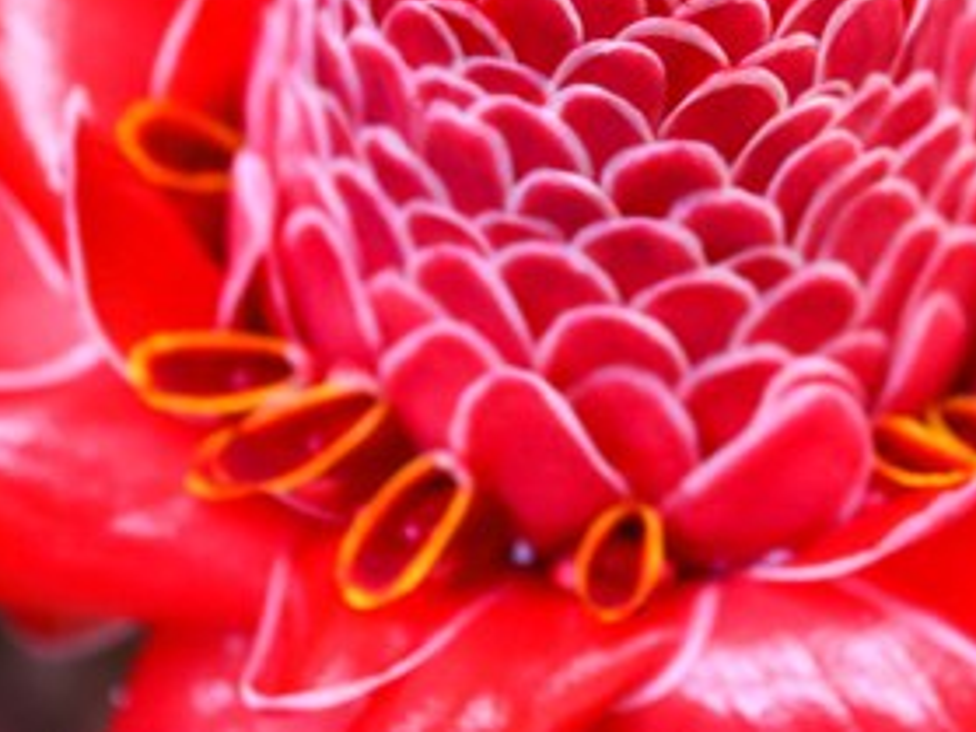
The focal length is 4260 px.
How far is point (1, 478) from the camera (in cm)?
26.3
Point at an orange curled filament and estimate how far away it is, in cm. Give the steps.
Pixel: (292, 443)
Endpoints: (190, 481), (383, 404)
Span in pixels = √((383 − 190)² + (481 − 404)²) = 208 px
True span ≈ 1.3 cm
Depth = focal length × true span ÷ span in pixels = 4260 × 1.3 ÷ 208 = 26.6 cm
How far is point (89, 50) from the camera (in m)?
0.28
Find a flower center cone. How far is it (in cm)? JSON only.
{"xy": [641, 50], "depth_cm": 25.5}
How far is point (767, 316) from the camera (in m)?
0.27
